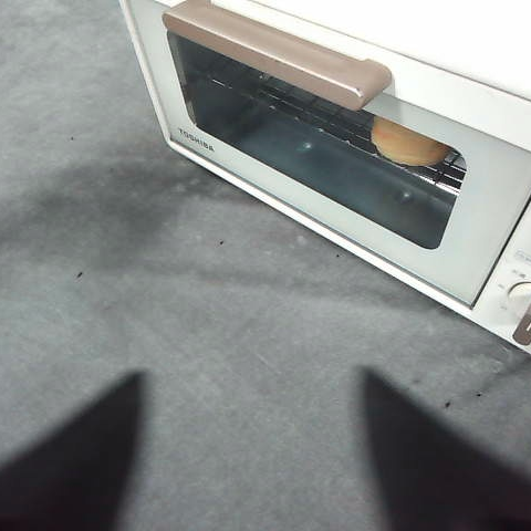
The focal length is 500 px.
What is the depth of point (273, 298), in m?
0.392
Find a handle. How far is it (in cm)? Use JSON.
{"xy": [347, 82], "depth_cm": 23.0}
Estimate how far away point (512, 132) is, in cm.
22.0
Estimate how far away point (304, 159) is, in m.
0.440
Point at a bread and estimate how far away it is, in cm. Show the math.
Position in the image: (397, 143)
Endpoints: (371, 132), (438, 161)
Size in the image = sqrt((438 - 371)**2 + (161 - 132)**2) = 73 px
Actual size ~ 4.6 cm
Depth = focal length * actual size / size in the image = 500 * 4.6 / 73 = 31.5 cm
